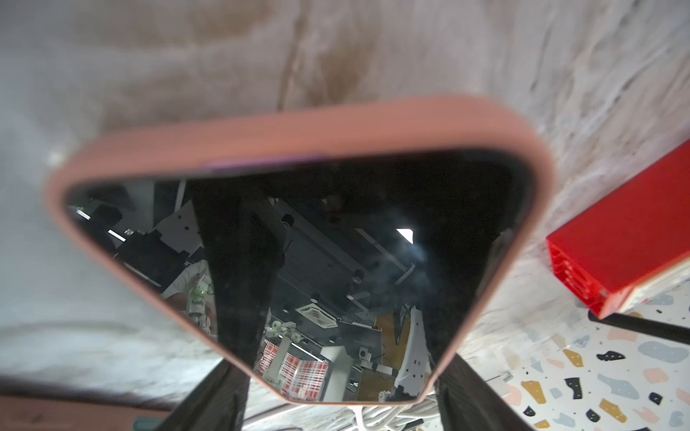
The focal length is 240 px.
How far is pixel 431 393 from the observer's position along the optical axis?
0.312 meters

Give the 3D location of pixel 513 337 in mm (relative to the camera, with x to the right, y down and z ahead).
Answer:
(193, 118, 269)

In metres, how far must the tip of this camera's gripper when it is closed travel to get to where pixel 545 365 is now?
0.796

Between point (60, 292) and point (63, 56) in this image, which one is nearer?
point (63, 56)

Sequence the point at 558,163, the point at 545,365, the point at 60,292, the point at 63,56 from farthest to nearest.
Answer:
1. the point at 545,365
2. the point at 558,163
3. the point at 60,292
4. the point at 63,56

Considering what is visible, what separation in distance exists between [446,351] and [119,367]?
10.8cm

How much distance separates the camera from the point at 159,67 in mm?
36

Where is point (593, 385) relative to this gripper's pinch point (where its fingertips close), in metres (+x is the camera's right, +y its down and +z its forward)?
(0.582, 0.297, 0.459)

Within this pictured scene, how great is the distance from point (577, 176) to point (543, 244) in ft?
0.143

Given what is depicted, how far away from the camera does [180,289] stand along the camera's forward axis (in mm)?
60

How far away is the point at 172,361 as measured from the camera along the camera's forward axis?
0.295 ft

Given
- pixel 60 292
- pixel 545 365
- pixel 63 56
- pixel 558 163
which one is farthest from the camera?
pixel 545 365

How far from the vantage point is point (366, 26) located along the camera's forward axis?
0.040 metres

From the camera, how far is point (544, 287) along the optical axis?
0.178m

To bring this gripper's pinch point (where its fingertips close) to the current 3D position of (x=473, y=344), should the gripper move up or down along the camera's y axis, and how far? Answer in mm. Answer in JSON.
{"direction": "down", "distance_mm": 57}

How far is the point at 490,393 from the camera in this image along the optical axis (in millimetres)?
68

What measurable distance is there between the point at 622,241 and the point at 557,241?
20mm

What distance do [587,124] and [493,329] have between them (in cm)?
19.2

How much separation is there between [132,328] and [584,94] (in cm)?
14.4

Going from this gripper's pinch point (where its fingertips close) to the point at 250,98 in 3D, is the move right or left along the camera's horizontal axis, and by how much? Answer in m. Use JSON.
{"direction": "left", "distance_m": 0.016}

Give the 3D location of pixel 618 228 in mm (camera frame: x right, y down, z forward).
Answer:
(117, 2, 102)

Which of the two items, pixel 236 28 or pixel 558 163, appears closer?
pixel 236 28

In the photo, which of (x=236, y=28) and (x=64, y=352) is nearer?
(x=236, y=28)

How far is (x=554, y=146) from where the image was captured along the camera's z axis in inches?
3.05

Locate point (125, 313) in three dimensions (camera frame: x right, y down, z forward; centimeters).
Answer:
(-6.0, 2.3, 6.7)

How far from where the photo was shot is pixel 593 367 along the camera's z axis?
558 millimetres
